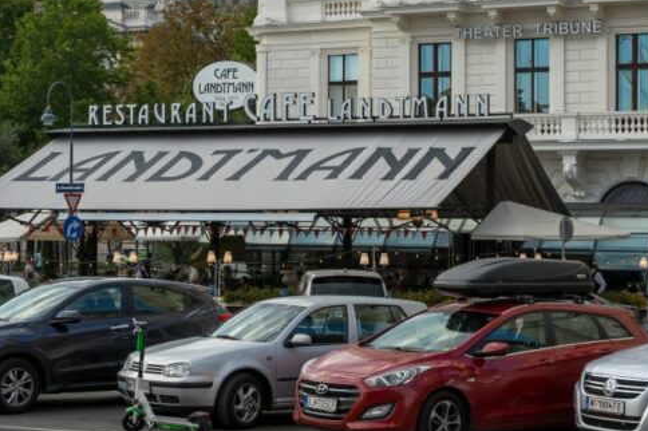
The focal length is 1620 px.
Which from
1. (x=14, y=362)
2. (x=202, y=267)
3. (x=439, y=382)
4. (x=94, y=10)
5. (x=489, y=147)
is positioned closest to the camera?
(x=439, y=382)

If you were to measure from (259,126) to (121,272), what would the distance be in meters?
7.72

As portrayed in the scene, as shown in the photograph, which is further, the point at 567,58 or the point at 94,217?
the point at 567,58

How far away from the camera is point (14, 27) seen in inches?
2926

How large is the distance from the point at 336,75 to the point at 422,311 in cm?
3461

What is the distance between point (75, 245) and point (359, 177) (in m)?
8.80

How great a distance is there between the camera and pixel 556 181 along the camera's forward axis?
48.4m

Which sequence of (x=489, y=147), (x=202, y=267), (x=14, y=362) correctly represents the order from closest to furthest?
(x=14, y=362) < (x=489, y=147) < (x=202, y=267)

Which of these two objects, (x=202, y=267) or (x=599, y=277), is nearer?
(x=599, y=277)

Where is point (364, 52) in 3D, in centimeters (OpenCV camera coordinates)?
(132, -525, 5230)

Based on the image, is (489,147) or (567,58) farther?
(567,58)

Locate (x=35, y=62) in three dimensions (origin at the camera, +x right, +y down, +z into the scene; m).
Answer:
(-12.35, -6.56, 69.31)

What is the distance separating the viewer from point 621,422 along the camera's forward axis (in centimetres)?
1571

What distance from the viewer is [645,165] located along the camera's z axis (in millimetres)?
47818

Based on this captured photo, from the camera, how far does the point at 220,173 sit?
3580 cm

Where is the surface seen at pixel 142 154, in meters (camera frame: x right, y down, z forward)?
(-4.26, -1.43, 38.03)

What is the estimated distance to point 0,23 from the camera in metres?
74.0

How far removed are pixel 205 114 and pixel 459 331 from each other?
24504 mm

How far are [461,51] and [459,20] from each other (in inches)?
37.6

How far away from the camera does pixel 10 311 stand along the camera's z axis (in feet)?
70.9

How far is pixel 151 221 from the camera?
34.9m

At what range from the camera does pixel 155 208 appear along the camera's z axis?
34181mm

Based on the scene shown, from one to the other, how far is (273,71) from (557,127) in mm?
10621
